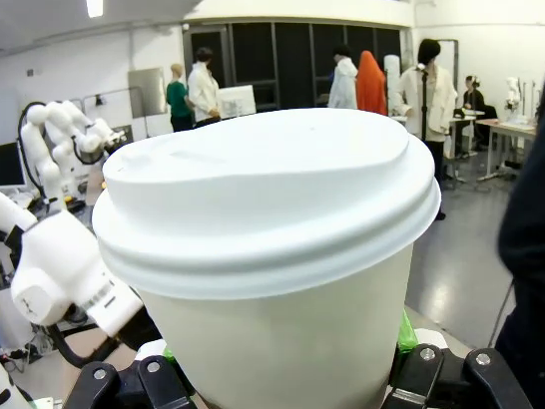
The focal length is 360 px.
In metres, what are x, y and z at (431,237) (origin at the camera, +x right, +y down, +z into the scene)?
(1.451, 0.302, 3.094)

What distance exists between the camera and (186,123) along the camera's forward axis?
4536 mm

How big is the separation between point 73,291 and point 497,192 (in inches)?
186.19

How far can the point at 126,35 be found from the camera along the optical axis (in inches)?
214.63

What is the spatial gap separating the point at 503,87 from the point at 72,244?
725.4 centimetres

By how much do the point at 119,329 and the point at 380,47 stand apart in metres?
8.534

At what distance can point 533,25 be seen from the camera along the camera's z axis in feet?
15.206

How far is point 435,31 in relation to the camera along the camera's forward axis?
6679 millimetres

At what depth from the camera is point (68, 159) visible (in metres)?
2.528

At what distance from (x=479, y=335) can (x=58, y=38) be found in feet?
22.283

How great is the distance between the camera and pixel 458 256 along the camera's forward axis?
8.916 feet

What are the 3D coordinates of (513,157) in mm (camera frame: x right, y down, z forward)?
(3655, -744, 4653)

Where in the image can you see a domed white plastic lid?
[266,190]

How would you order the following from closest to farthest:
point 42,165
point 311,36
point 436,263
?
1. point 42,165
2. point 436,263
3. point 311,36

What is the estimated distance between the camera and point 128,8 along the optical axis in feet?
14.037

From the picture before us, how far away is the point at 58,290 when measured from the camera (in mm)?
427

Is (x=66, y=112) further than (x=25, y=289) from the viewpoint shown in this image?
Yes

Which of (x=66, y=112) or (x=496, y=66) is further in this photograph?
(x=496, y=66)
